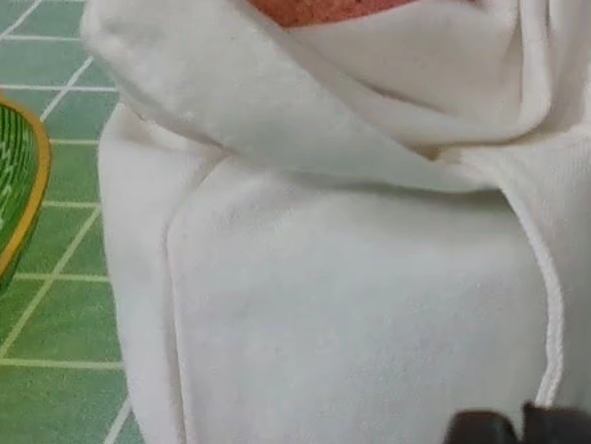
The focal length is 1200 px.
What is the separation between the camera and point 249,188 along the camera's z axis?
0.242m

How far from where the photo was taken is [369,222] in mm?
238

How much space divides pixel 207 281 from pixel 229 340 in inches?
0.49

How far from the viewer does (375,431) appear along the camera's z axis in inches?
9.33

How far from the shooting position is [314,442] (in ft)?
0.784

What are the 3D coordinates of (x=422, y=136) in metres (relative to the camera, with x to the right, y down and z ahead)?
(0.026, -0.018, 0.244)

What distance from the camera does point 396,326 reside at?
0.234m

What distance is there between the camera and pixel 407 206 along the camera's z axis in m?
0.240

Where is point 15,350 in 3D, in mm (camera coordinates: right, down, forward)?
(-85, 39, 389)

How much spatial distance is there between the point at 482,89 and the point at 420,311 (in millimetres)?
54

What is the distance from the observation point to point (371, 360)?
235mm

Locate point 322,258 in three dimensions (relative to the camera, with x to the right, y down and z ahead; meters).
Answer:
(0.005, 0.007, 0.237)

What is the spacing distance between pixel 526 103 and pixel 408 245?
0.043m

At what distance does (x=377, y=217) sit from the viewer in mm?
239

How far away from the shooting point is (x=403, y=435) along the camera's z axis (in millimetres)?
237

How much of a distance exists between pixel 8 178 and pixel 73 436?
111 mm

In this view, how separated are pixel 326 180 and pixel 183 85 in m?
0.036
